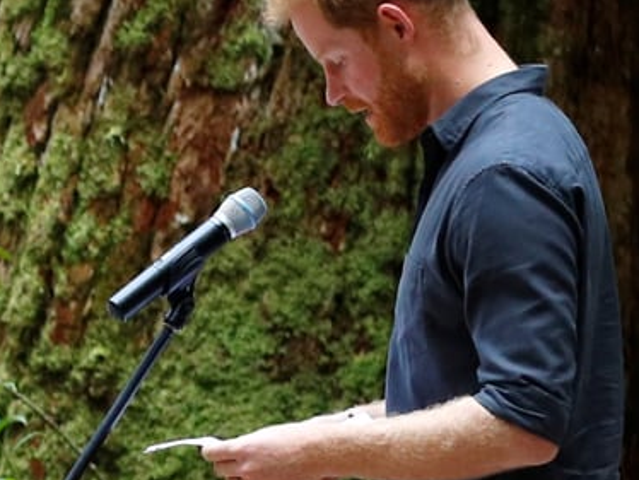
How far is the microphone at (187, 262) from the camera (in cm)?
598.4
